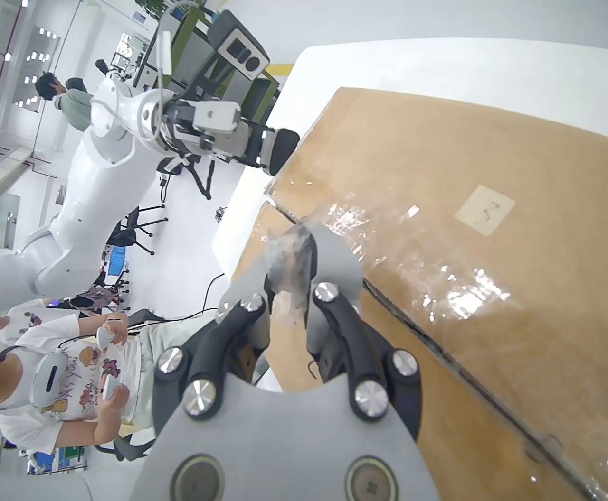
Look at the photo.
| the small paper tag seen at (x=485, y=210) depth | 0.107 metres |
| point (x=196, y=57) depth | 1.430 metres |
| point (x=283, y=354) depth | 0.188 metres |
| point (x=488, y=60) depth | 0.257 metres |
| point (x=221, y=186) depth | 2.089 metres |
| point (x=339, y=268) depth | 0.096 metres |
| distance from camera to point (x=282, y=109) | 0.549 metres |
